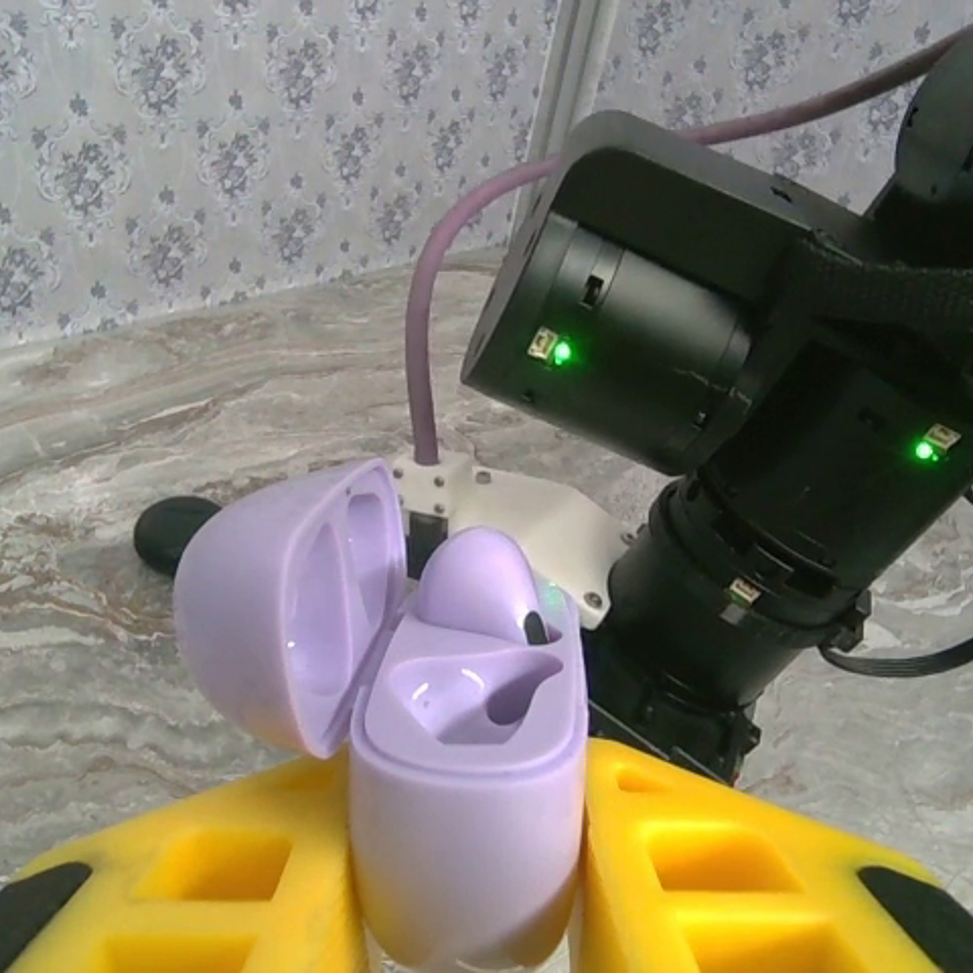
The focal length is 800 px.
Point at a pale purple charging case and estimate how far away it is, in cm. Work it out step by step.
Location: (309, 643)
Edge pixels: (274, 486), (571, 907)
Size in pixels = sqrt((571 - 274)^2 + (907 - 486)^2) = 515 px
Real size ≈ 4.5 cm
Distance = focal length * real size / size in pixels = 800 * 4.5 / 515 = 7.0 cm
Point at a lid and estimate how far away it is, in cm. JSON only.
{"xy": [290, 582], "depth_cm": 6.2}
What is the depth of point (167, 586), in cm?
39.6
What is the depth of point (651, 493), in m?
0.53
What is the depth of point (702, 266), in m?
0.17
